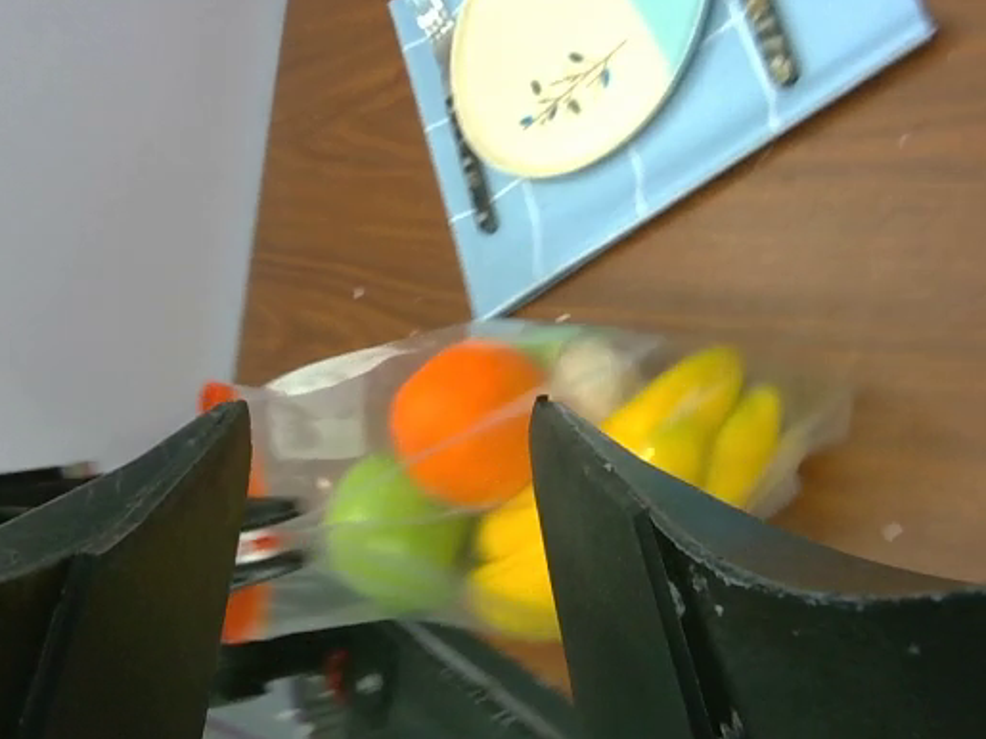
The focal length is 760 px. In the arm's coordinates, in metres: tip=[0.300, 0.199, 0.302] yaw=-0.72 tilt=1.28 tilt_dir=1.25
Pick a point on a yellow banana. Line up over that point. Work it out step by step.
Yellow banana: pixel (695, 406)
Where the gripper would land: (923, 449)
Gap right in the image ≈ -0.058 m
Gap up in the image ≈ 0.018 m
Image right, in the arm's axes = (cos(yaw), sin(yaw)) = (cos(-0.72), sin(-0.72)) = (0.752, -0.659)
Image up, in the arm's axes = (-sin(yaw), cos(yaw)) = (0.659, 0.752)
Move = gap right × image right + gap up × image up = -0.058 × (0.752, -0.659) + 0.018 × (0.659, 0.752) = (-0.032, 0.052) m
Target = tip + move = (0.300, 0.199) + (-0.032, 0.052) = (0.268, 0.251) m
Length of the move = √((-0.032)² + 0.052²) = 0.061 m
Lined up already (within 0.02 m)? 0.061 ≥ 0.02, so no
